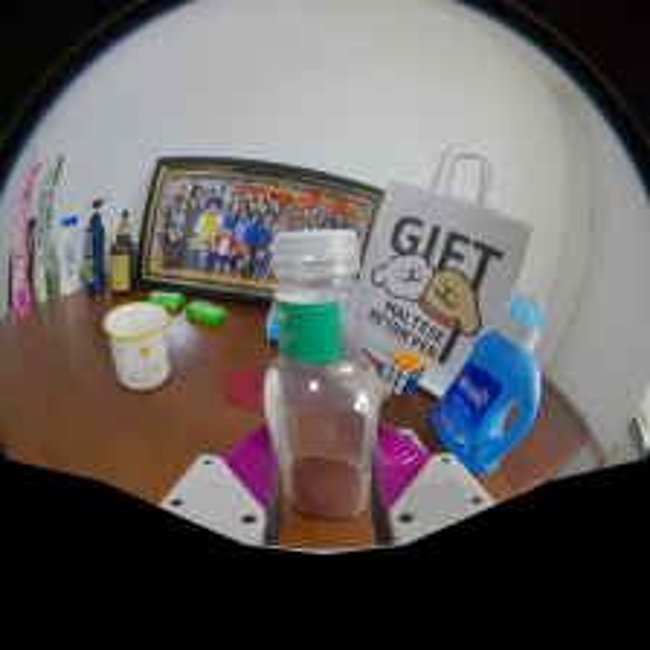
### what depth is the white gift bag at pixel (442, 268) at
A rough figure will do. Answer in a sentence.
Measured from the camera, the white gift bag at pixel (442, 268) is 15 inches away.

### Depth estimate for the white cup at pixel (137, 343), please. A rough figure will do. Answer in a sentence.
The distance between the camera and the white cup at pixel (137, 343) comes out to 9 inches.

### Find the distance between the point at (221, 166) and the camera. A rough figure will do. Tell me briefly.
The point at (221, 166) sits 19 inches from the camera.

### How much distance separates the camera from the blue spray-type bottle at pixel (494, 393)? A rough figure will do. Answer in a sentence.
Measured from the camera, the blue spray-type bottle at pixel (494, 393) is 10 inches away.

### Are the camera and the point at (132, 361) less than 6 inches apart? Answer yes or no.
no

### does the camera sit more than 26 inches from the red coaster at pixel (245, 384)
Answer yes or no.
no

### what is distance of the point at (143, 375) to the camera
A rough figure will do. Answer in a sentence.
In camera coordinates, the point at (143, 375) has a depth of 10 inches.

